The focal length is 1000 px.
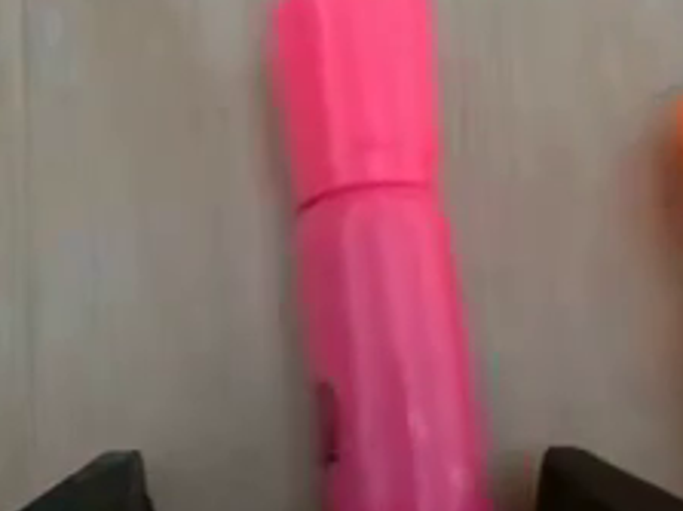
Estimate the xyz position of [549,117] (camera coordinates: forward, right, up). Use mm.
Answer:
(129, 26, 17)

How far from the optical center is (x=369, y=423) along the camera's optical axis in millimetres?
102

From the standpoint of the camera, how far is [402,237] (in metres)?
0.108

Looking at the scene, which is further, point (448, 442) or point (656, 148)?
point (656, 148)

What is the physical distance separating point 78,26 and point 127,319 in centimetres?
3.8

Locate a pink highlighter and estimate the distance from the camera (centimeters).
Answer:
(399,469), 10.1 centimeters

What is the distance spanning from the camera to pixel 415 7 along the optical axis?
0.388ft

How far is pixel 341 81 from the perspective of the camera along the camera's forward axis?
11.2 centimetres

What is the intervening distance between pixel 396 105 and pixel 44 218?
0.143ft

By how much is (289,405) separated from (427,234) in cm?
2.6

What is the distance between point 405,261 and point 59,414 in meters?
0.044

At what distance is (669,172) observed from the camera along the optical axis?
13.1 centimetres

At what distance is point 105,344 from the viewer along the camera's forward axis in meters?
0.115

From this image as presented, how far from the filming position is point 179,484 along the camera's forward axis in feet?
0.371

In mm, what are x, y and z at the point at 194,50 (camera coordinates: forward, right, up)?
(124, -19, 25)

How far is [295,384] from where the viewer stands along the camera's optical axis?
4.64 inches

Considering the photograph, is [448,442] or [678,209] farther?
[678,209]
